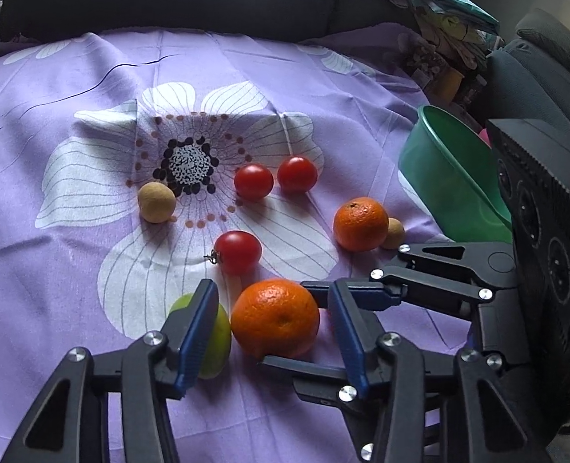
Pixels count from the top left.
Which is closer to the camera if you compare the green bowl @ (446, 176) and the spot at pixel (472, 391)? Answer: The spot at pixel (472, 391) sits closer.
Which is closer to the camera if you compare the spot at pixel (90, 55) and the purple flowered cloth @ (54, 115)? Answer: The purple flowered cloth @ (54, 115) sits closer.
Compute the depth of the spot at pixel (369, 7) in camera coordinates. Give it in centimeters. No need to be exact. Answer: The camera is 48cm from the spot at pixel (369, 7).
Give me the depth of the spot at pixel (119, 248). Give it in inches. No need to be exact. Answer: About 6in.
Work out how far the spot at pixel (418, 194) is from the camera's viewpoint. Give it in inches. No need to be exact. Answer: It's about 9in away.
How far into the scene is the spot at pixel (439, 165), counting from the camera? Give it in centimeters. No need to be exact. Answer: Somewhere near 21cm.
